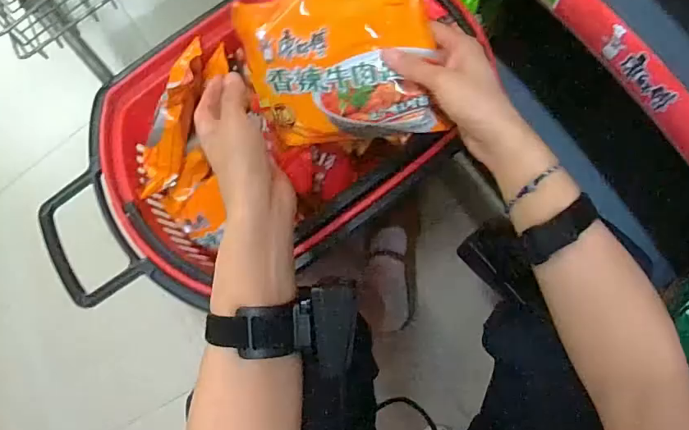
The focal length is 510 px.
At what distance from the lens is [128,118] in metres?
0.578

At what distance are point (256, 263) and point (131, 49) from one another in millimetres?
832

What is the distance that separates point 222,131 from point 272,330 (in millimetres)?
145

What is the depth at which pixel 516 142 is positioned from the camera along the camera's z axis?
13.55 inches

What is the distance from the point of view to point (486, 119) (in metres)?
0.351

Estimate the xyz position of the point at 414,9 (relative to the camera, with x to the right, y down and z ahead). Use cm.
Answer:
(5.8, -15.5, 36.6)

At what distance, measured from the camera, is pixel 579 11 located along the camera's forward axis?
1.353 ft

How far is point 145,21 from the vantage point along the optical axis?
97.8cm

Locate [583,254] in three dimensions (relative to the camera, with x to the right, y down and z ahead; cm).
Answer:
(16.5, 3.2, 32.0)

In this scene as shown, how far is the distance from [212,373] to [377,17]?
0.292 metres

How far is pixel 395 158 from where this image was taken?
0.597m

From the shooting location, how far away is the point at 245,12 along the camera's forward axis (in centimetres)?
39.7

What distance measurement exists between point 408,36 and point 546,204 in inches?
6.64

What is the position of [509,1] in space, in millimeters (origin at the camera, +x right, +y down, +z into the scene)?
(261, -307, 687)

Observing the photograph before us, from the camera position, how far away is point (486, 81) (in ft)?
1.176

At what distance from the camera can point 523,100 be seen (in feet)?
2.362
